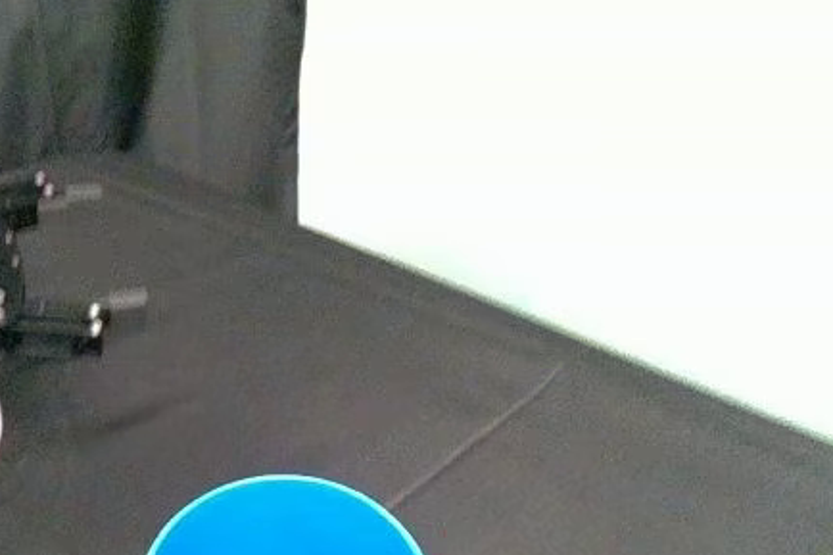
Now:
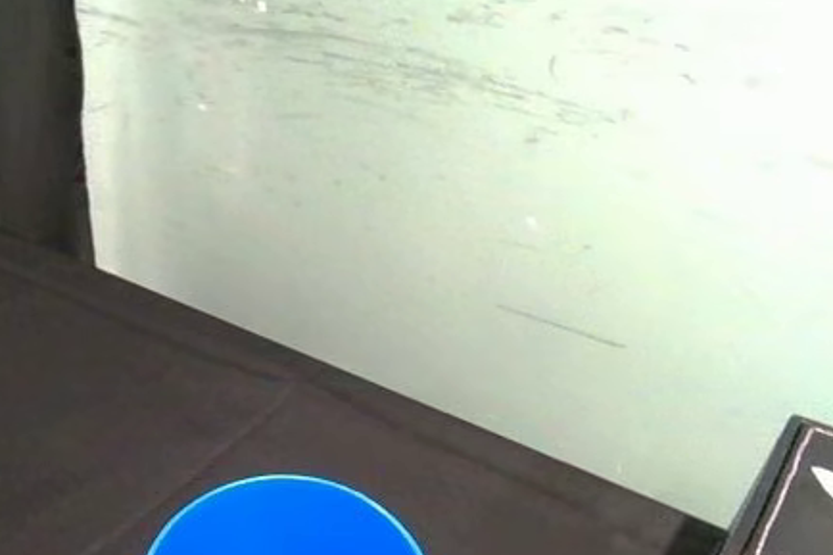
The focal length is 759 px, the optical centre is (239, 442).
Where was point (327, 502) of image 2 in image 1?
moved
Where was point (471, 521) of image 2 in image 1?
[804, 532]
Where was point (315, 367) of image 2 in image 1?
[581, 345]
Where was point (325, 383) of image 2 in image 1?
[596, 362]
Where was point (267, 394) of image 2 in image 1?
[531, 372]
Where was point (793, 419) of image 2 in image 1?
out of view
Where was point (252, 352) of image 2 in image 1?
[506, 325]
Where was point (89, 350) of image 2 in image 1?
[326, 315]
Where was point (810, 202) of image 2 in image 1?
out of view
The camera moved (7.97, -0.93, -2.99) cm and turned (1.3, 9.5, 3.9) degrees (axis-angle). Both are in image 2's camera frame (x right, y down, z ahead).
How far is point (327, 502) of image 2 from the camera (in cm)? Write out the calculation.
In image 1: it moved, so can't triangulate
Depth ≈ 16.8 cm
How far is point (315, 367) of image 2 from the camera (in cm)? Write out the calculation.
In image 1: (581, 345)
Lens distortion: small
Without the rotation = (581, 345) rotated by (-1.3, -9.5, -3.9) degrees = (432, 350)
Parallax in x = 432 − 315 = 117 px
Pixels from centre = 432 − 239 = 193 px
Depth = (focal length × move right − pixels from centre × move ahead) / parallax = (759 × 7.97 − 193 × (-2.99)) / 117 = (6049.23 − (-577.07)) / 117 = 6626.3 / 117 = 56.6 cm
